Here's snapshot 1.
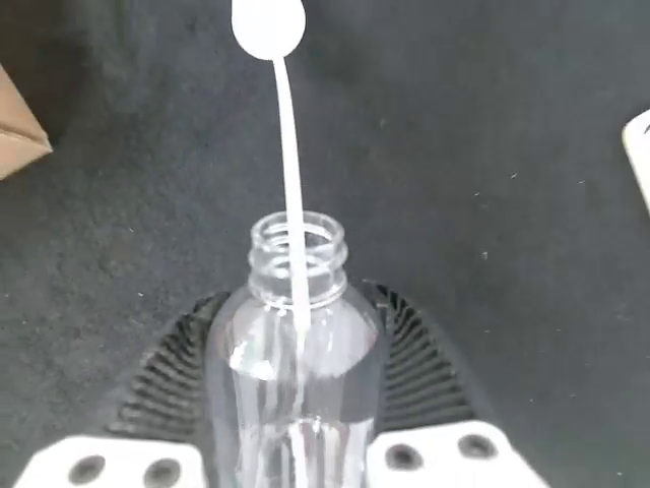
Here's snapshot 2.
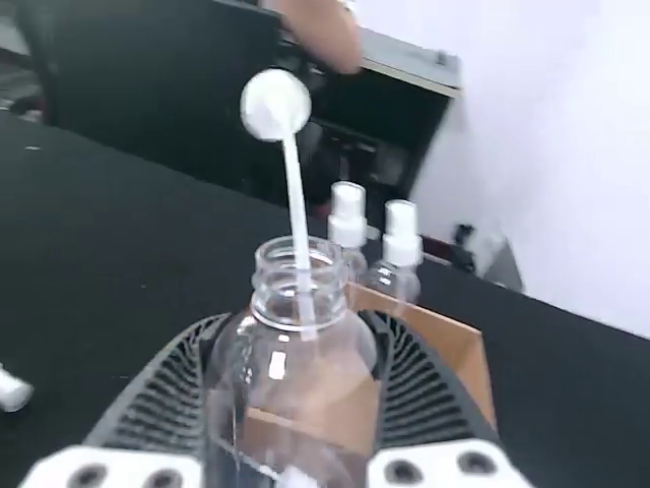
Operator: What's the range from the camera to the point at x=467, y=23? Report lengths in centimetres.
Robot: 154.2 cm
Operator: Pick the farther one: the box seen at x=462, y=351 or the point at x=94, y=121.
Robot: The point at x=94, y=121
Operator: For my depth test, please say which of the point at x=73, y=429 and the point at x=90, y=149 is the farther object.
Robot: The point at x=90, y=149
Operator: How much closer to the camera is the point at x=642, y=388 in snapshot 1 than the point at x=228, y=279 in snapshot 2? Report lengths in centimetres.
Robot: 23.4 cm
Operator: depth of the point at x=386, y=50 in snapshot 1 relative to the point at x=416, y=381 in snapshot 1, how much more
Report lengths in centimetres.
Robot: 9.7 cm
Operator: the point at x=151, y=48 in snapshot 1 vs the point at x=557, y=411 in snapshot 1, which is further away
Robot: The point at x=557, y=411 in snapshot 1
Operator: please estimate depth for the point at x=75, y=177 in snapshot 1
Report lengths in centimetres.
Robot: 18.3 cm
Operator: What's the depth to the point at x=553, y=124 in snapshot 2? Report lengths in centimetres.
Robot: 122.9 cm
